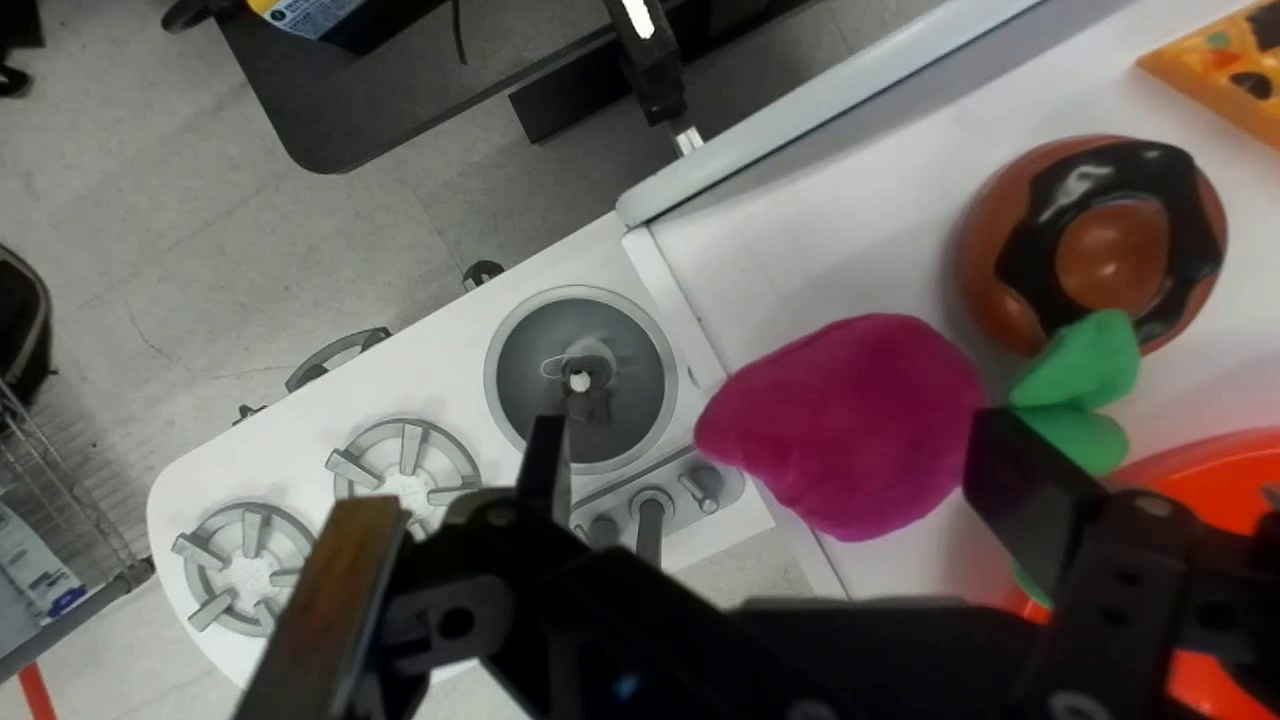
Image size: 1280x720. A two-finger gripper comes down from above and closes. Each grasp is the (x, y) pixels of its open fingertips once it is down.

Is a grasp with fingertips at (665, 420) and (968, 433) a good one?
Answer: Yes

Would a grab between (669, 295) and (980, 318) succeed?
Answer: No

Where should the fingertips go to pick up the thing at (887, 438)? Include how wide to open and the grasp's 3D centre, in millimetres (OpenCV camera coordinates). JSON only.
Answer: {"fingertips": [[816, 284], [853, 546]], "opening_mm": 77, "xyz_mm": [55, 17, 204]}

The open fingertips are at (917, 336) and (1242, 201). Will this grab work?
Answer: No

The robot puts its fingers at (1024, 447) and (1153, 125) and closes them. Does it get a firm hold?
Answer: Yes

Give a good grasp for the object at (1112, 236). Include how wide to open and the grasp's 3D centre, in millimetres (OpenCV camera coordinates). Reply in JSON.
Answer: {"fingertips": [[1012, 442], [1120, 118]], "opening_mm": 89, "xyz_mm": [115, -19, 197]}

